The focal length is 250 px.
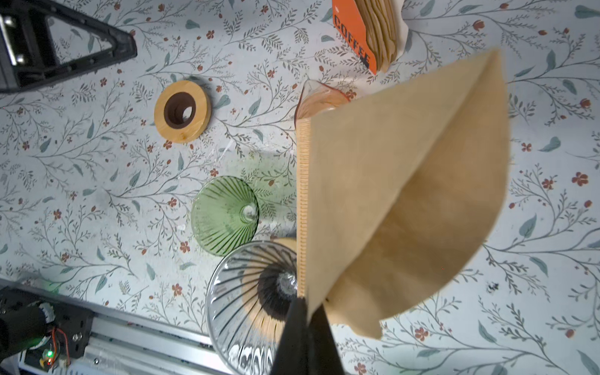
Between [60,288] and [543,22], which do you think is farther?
[60,288]

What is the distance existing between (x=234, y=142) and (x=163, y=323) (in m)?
0.296

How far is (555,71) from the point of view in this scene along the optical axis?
31.8 centimetres

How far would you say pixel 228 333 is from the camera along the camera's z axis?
24.5 centimetres

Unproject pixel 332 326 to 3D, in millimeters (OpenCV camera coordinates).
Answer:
(47, 182, 369)

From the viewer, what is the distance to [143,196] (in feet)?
1.497

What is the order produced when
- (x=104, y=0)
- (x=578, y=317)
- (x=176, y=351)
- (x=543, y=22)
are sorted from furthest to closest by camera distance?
(x=104, y=0) → (x=176, y=351) → (x=543, y=22) → (x=578, y=317)

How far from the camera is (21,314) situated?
0.440 metres

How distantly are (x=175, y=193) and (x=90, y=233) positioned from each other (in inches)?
7.18

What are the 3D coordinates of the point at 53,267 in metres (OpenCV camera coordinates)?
(-0.451, 0.136, 0.491)

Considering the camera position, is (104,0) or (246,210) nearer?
(246,210)

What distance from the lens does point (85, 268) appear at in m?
0.475

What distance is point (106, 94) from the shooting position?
0.490 meters

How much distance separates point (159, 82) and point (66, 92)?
0.218 m

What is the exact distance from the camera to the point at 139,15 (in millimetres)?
486

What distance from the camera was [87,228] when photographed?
1.573 feet

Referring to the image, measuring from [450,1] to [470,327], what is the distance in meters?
0.430

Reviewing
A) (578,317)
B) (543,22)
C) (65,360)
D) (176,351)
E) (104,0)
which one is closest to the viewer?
(578,317)

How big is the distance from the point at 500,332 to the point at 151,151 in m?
0.581

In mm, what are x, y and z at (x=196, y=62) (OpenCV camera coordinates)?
(-186, -213, 449)

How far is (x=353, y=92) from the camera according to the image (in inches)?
14.99

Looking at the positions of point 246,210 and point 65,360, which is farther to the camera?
point 65,360

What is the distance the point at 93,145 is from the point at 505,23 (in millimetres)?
716
